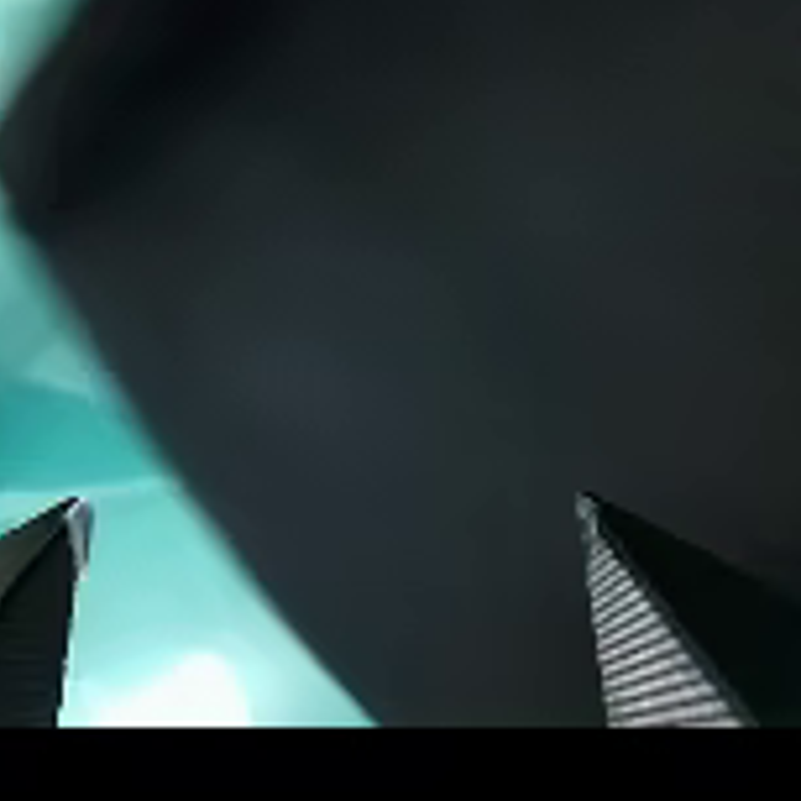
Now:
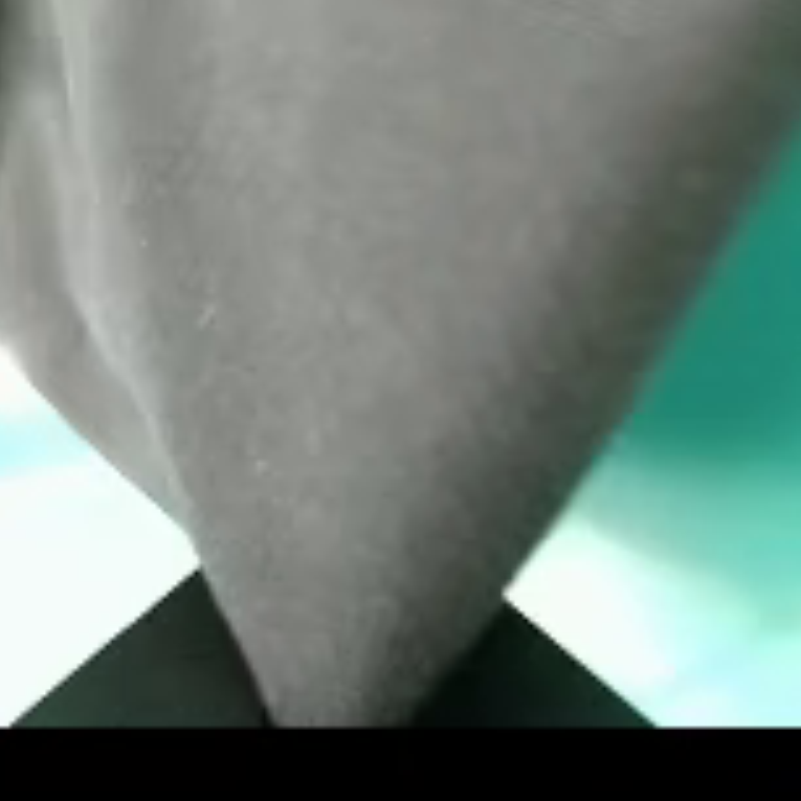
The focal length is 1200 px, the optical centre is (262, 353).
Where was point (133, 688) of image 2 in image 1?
on the gripper
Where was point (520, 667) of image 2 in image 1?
on the gripper
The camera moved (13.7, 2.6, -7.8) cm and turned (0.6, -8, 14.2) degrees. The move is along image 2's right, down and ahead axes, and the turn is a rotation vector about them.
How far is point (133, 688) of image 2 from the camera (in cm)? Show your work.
In image 1: it moves with the camera, so can't triangulate
Depth ≈ 10.9 cm
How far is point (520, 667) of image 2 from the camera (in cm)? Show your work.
In image 1: it moves with the camera, so can't triangulate
Depth ≈ 11.5 cm
